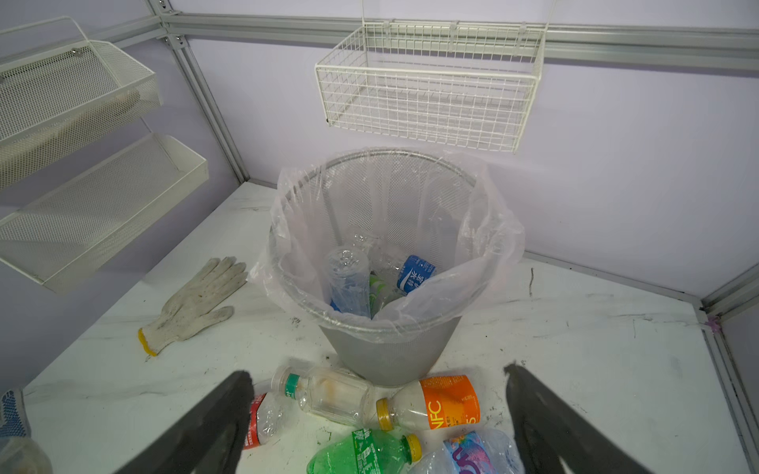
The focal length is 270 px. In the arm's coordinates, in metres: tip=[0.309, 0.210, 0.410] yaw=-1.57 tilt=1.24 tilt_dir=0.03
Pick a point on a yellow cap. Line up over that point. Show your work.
Yellow cap: at (414, 448)
Going straight down, the gripper lands: below the picture
Error right in the picture ≈ 0.028 m
Error up in the picture ≈ 0.025 m
Picture right, in the arm's axes = (cos(yaw), sin(yaw)) = (cos(-1.57), sin(-1.57)) = (0.001, -1.000)
Picture up, in the arm's axes = (-sin(yaw), cos(yaw)) = (1.000, 0.001)
Move = error right × picture right + error up × picture up = 0.028 × (0.001, -1.000) + 0.025 × (1.000, 0.001) = (0.025, -0.028) m
New position = tip + move = (0.309, 0.210) + (0.025, -0.028) = (0.334, 0.182) m
Length of the move = √(0.025² + (-0.028)²) = 0.038 m
Lined up already (within 0.02 m)? 0.038 ≥ 0.02, so no
